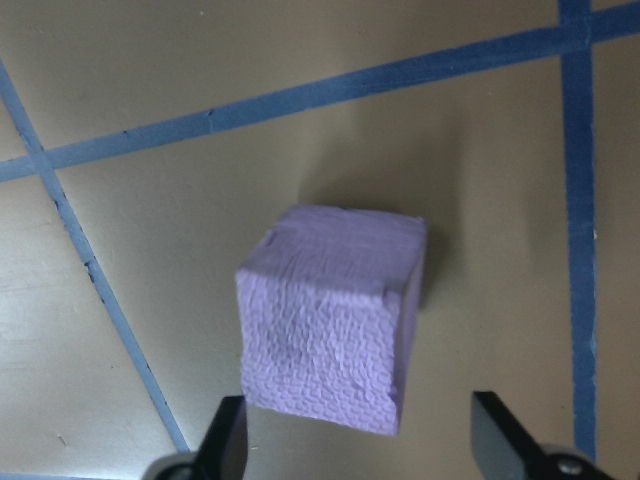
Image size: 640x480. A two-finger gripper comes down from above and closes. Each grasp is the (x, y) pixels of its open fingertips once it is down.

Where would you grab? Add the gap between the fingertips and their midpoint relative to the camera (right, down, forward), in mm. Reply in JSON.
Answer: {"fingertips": [[238, 257], [435, 356]], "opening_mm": 85, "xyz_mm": [5, 26, 178]}

